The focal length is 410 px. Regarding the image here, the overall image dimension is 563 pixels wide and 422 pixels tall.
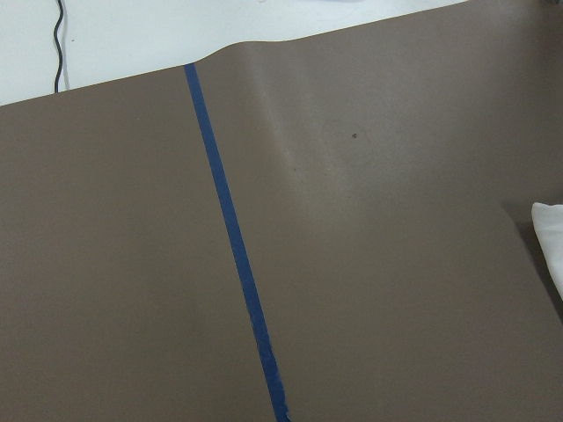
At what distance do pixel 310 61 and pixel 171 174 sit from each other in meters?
0.168

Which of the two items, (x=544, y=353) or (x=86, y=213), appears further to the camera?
(x=86, y=213)

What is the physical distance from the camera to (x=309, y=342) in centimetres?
29.4

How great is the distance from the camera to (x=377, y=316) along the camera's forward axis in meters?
0.301

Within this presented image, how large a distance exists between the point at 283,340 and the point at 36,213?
0.222 m

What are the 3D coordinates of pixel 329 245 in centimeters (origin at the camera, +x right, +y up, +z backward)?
(3.7, -2.5, -32.0)

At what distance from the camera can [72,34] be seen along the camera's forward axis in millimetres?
525

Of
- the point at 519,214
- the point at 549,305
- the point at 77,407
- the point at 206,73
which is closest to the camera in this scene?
the point at 77,407

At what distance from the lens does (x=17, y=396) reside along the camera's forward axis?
0.919 ft

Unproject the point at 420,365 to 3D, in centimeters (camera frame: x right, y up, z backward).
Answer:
(9.8, -10.7, -28.9)

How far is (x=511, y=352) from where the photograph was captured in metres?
0.292

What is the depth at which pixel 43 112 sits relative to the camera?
36.2cm

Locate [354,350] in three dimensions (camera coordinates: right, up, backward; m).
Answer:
(0.052, -0.098, -0.292)

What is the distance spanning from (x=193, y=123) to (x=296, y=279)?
164 millimetres

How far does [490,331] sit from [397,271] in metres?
0.078

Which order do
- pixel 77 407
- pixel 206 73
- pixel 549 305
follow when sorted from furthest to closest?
pixel 206 73 → pixel 549 305 → pixel 77 407

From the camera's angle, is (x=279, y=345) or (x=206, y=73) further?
(x=206, y=73)

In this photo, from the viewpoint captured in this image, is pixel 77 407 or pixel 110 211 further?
pixel 110 211

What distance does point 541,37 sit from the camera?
1.303 ft

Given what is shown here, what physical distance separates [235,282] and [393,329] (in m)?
0.121

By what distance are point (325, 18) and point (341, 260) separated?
36.7cm

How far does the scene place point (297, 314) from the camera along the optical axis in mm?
301

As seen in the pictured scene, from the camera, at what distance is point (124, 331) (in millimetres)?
297
